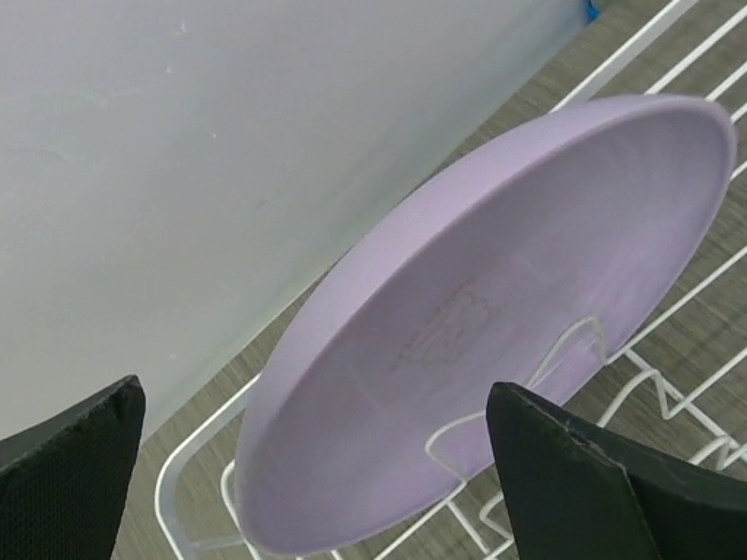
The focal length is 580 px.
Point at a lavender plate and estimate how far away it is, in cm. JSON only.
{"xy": [493, 324], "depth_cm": 20.8}
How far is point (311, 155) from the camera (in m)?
0.321
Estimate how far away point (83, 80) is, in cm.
22.4
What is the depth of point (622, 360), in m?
0.276
